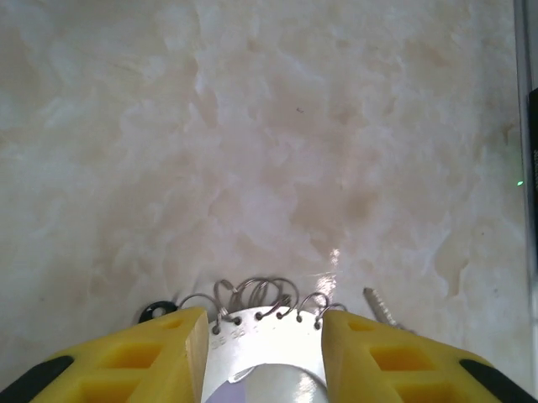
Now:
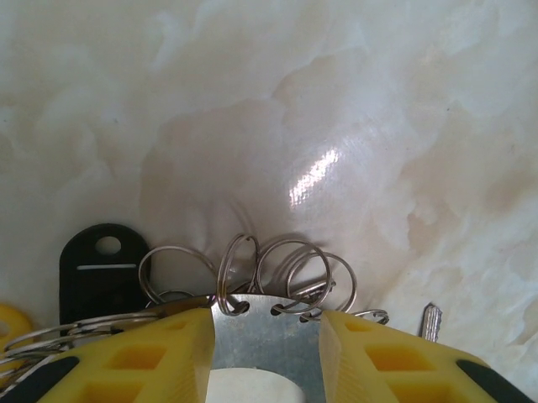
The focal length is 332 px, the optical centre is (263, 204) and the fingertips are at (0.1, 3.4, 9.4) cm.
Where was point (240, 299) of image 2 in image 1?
[234, 316]
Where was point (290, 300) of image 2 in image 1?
[265, 307]
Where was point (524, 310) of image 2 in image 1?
[434, 269]
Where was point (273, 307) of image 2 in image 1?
[255, 315]
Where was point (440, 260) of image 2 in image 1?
[348, 259]
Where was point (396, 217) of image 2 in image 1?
[303, 244]
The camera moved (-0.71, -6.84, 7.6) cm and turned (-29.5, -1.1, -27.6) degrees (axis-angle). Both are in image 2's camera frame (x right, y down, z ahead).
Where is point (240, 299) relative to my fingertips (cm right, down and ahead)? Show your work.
Same point in image 1: (234, 316)
Lens distortion: small
Without the rotation = (234, 316) rotated by (29.5, 1.1, 27.6) degrees = (234, 123)
Shift in y = 123 - 299 = -176 px
Pixels from centre = 123 - 204 = -81 px
Depth = (focal length × move down - pixels from centre × move ahead) / shift = (332 × (-6.84) - (-81) × 7.6) / (-176) = (-2270.88 - (-615.6)) / (-176) = -1655.28 / (-176) = 9.4 cm
Right of the camera = (x - centre x) × depth / focal length = (240 - 263) × 9.4 / 332 = -0.7 cm
Down from the camera = (y - centre y) × depth / focal length = (299 - 204) × 9.4 / 332 = 2.7 cm
From the fingertips = (right, down, depth) - fingertips = (-0.7, 2.7, 9.4) - (0.1, 3.4, 9.4) = (-0.8, -0.7, 0.0) cm
Is that point where the fingertips would close? yes
